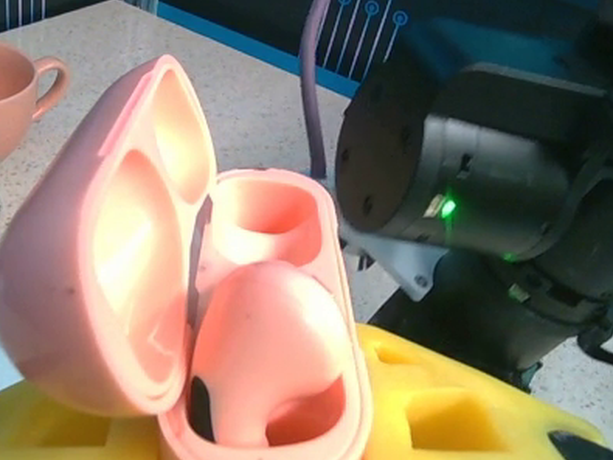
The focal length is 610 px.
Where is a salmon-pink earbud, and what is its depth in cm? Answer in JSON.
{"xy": [272, 344], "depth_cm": 5.5}
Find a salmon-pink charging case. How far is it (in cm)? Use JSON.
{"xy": [89, 278], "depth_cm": 4.6}
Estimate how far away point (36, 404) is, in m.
0.066
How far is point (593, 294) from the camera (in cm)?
21.4
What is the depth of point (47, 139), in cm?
52.7
